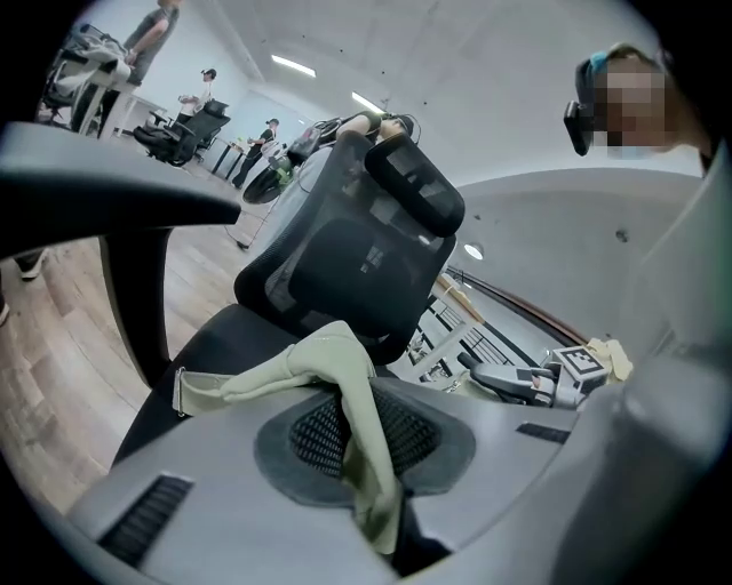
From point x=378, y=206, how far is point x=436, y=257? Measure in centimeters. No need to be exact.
26 cm

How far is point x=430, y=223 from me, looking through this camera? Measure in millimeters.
506 mm, roughly.

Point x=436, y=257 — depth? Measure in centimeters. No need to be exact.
55 cm or so.

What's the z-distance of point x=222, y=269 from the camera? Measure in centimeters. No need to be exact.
95 cm from the camera.

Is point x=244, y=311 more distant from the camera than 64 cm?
no

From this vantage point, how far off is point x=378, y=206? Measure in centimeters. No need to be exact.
That's 44 cm.

